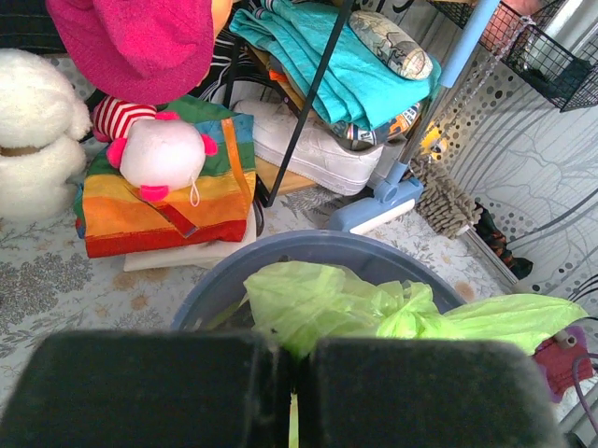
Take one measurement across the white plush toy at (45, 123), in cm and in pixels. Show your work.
Physical size ≈ 20.8 cm
Edges: (45, 60), (45, 217)
Size in pixels = 217 − 60 = 157 px
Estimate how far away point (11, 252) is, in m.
0.470
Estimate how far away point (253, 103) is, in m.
0.671
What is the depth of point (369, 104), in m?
0.469
